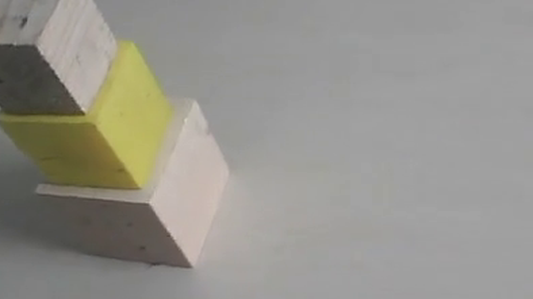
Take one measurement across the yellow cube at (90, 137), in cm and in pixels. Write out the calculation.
True size ~ 8.3 cm
Endpoints: (40, 167), (164, 94)
Apparent size = sqrt((164 - 40)**2 + (167 - 94)**2) = 144 px
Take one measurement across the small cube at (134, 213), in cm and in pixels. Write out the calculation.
True size ~ 11.7 cm
Endpoints: (79, 248), (223, 159)
Apparent size = sqrt((223 - 79)**2 + (248 - 159)**2) = 169 px
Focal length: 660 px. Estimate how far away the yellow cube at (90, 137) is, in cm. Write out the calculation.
Depth = focal length * true size / apparent size = 660 * 8.3 / 144 = 38.0 cm
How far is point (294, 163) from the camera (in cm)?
48.7
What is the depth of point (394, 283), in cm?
42.0
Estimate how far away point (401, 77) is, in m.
0.51
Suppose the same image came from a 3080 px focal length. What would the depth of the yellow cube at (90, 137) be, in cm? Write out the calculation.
Depth = focal length * true size / apparent size = 3080 * 8.3 / 144 = 177.5 cm
